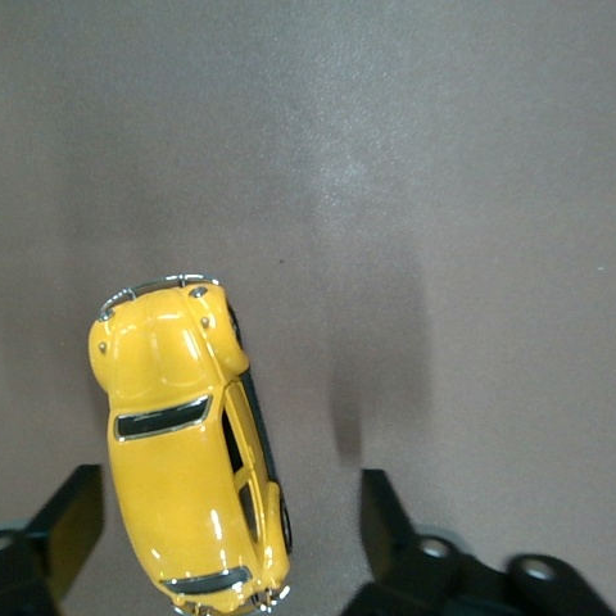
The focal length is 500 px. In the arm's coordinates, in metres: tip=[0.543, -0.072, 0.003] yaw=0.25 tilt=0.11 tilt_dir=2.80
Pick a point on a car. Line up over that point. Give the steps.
Car: pixel (185, 438)
Spot straight below the gripper: (232, 501)
Error right in the picture: about -0.008 m
Error up in the picture: about 0.028 m
Picture right, in the arm's axes = (cos(yaw), sin(yaw)) = (cos(0.25), sin(0.25)) = (0.969, 0.247)
Picture up, in the arm's axes = (-sin(yaw), cos(yaw)) = (-0.247, 0.969)
Move = error right * picture right + error up * picture up = -0.008 * (0.969, 0.247) + 0.028 * (-0.247, 0.969) = (-0.015, 0.025) m
Target = tip + move = (0.543, -0.072) + (-0.015, 0.025) = (0.528, -0.047) m
Distance to move = sqrt((-0.015)^2 + 0.025^2) = 0.029 m
Lined up to begin with (within 0.02 m)? 0.029 >= 0.02, so no
